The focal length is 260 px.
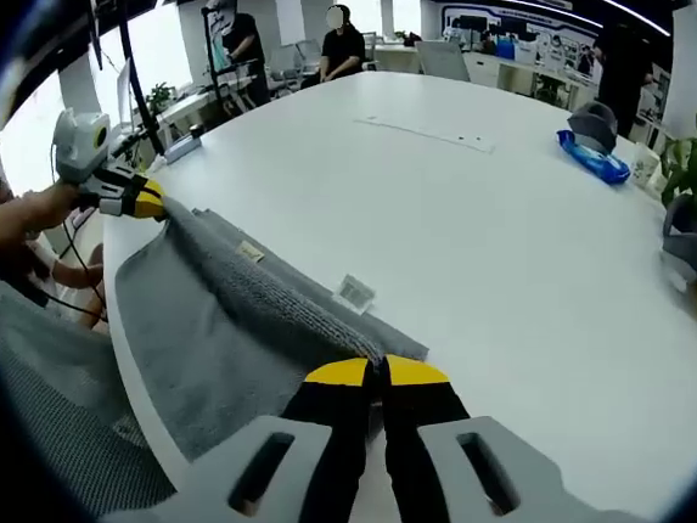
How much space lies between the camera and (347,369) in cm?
9.5

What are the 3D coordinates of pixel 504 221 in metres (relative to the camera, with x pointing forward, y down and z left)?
(0.239, -0.041, -0.168)

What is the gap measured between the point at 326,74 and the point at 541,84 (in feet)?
13.759

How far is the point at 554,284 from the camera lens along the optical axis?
0.593 feet

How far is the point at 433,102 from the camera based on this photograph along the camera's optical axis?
1.748ft

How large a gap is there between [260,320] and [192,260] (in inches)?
4.90

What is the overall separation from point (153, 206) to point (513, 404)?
1.293ft

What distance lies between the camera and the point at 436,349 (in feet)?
0.561

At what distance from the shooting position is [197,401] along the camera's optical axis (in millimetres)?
152

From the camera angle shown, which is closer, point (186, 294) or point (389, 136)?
point (186, 294)

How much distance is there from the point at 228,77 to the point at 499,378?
2.514 meters

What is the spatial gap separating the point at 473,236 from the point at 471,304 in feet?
0.260

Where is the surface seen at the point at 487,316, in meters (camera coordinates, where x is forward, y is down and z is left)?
(0.179, 0.046, -0.108)

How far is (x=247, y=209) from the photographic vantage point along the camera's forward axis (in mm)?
315

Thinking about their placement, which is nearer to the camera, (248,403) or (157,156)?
(248,403)

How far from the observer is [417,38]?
2.466m

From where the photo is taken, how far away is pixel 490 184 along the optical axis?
28.6 cm

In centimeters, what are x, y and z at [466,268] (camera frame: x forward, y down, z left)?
(21.1, 0.7, -10.4)

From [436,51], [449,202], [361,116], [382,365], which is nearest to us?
[382,365]

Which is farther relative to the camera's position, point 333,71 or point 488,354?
point 333,71

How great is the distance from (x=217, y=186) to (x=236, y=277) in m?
0.271

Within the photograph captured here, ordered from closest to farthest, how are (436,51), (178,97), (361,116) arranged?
(361,116) < (436,51) < (178,97)

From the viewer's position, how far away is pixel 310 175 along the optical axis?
34.6 cm
